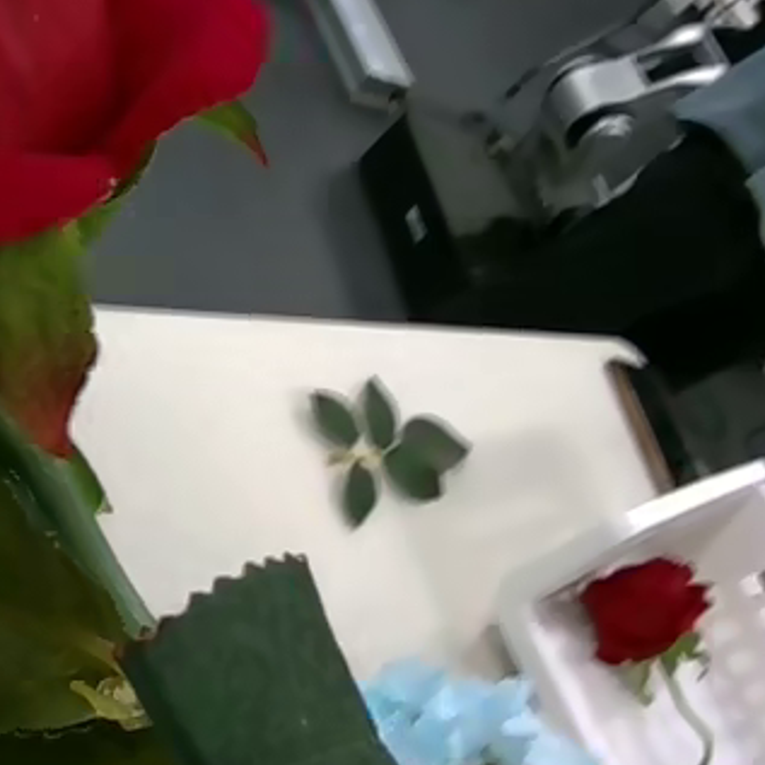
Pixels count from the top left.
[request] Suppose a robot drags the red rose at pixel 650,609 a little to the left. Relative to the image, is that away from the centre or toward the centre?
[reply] toward the centre
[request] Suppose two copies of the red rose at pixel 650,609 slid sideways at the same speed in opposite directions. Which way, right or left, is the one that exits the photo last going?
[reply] left
